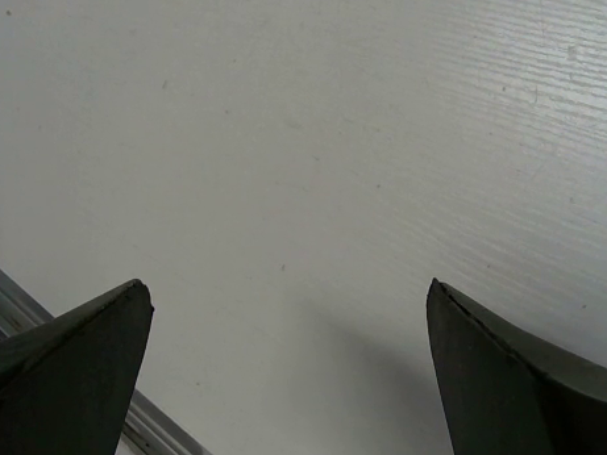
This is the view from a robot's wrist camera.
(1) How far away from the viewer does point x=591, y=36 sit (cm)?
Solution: About 20.3 cm
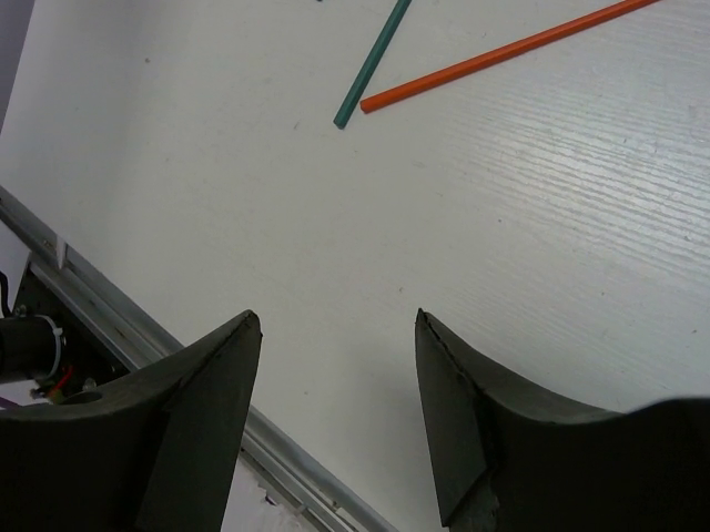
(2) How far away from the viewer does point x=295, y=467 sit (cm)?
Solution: About 31.0 cm
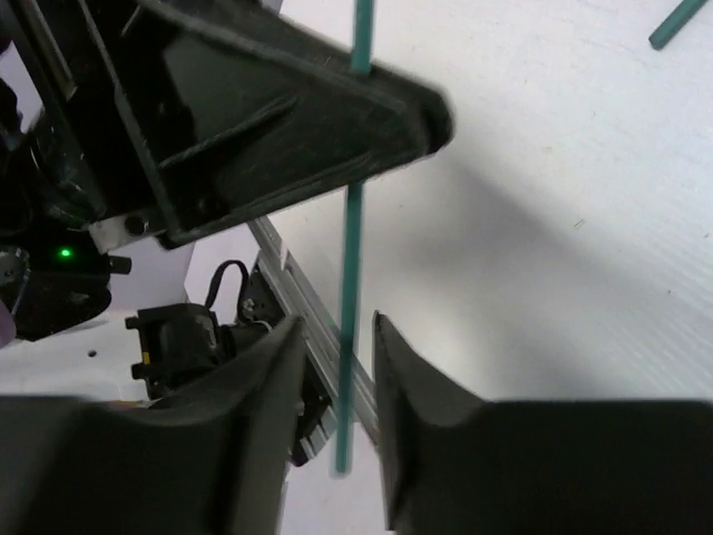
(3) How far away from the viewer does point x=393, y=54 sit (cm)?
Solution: About 35.8 cm
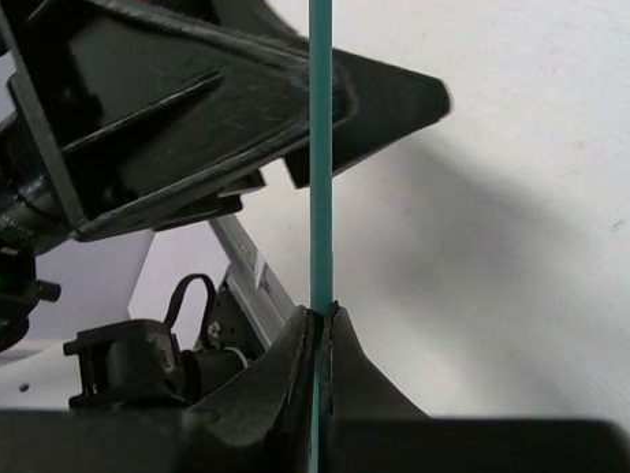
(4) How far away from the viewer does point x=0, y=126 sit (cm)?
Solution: About 22.1 cm
